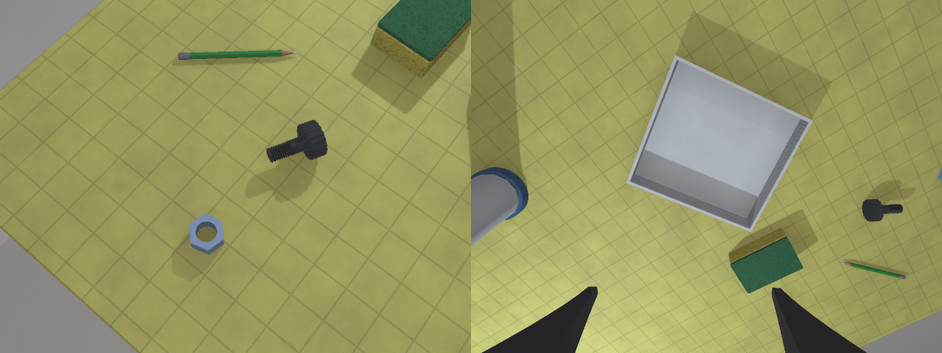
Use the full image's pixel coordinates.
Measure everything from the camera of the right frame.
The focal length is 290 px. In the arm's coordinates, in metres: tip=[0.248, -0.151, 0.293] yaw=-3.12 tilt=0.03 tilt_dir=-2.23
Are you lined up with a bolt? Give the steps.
Bolt: pixel (878, 210)
Spot straight below the gripper: (694, 151)
Gap right in the image ≈ 0.307 m
Gap up in the image ≈ -0.089 m
Image right, in the arm's axes = (cos(yaw), sin(yaw)) = (cos(-3.12), sin(-3.12)) = (-1.000, -0.022)
Image up, in the arm's axes = (-sin(yaw), cos(yaw)) = (0.022, -1.000)
Move = gap right × image right + gap up × image up = 0.307 × (-1.000, -0.022) + (-0.089) × (0.022, -1.000) = (-0.309, 0.082) m
Target = tip + move = (0.248, -0.151) + (-0.309, 0.082) = (-0.061, -0.069) m
Distance to move = √((-0.309)² + 0.082²) = 0.320 m
Lined up (within 0.02 m)? 0.320 ≥ 0.02, so no
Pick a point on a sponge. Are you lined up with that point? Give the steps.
Sponge: pixel (765, 260)
Spot straight below the gripper: (694, 151)
Gap right in the image ≈ 0.125 m
Gap up in the image ≈ -0.185 m
Image right, in the arm's axes = (cos(yaw), sin(yaw)) = (cos(-3.12), sin(-3.12)) = (-1.000, -0.022)
Image up, in the arm's axes = (-sin(yaw), cos(yaw)) = (0.022, -1.000)
Move = gap right × image right + gap up × image up = 0.125 × (-1.000, -0.022) + (-0.185) × (0.022, -1.000) = (-0.129, 0.182) m
Target = tip + move = (0.248, -0.151) + (-0.129, 0.182) = (0.119, 0.031) m
Distance to move = √((-0.129)² + 0.182²) = 0.223 m
Lined up (within 0.02 m)? 0.223 ≥ 0.02, so no
